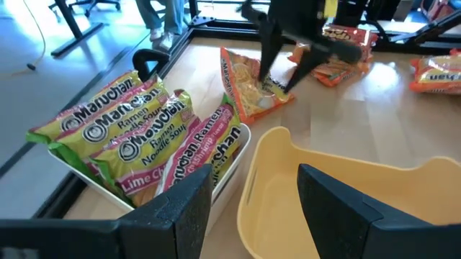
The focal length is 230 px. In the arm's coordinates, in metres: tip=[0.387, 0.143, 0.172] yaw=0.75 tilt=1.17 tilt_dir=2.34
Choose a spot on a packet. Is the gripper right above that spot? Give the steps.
Packet: at (245, 83)
Where the gripper would land: (250, 250)
Error right in the image ≈ 0.005 m (measured in the arm's xy plane; from this camera angle, the point appears left of the landing spot)
Error up in the image ≈ 0.265 m
Image right, in the arm's axes = (cos(yaw), sin(yaw)) = (cos(0.75), sin(0.75)) = (0.732, 0.682)
Image up, in the arm's axes = (-sin(yaw), cos(yaw)) = (-0.682, 0.732)
Move = error right × image right + error up × image up = 0.005 × (0.732, 0.682) + 0.265 × (-0.682, 0.732) = (-0.177, 0.197) m
Goal = tip + move = (0.387, 0.143) + (-0.177, 0.197) = (0.210, 0.340) m
Distance to move = √((-0.177)² + 0.197²) = 0.265 m
Lined up (within 0.02 m)? 0.265 ≥ 0.02, so no
